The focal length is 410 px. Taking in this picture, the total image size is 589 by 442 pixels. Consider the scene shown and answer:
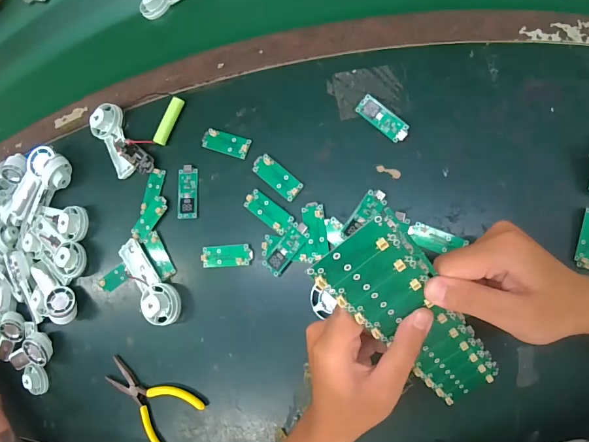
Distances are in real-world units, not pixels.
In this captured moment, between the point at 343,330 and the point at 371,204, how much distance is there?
140mm

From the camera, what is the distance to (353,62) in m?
0.36

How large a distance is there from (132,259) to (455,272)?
12.43 inches

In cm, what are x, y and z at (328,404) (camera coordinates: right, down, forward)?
(1.9, 11.5, 23.6)

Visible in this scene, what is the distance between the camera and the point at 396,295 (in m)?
0.23

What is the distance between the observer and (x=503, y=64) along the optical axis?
0.32 metres

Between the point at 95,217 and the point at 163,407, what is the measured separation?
0.725 ft

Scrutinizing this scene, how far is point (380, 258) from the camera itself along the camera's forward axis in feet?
0.69

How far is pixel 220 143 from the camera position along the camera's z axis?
0.38 m

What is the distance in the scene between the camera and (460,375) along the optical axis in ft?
0.88

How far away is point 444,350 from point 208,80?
34.1 centimetres

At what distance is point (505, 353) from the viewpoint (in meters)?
0.30

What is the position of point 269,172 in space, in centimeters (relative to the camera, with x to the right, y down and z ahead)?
(-2.3, -4.4, 36.7)

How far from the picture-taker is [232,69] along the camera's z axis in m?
0.40

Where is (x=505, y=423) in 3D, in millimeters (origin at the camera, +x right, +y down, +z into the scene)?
(183, 178, 290)

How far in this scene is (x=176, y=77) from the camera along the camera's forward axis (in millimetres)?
410
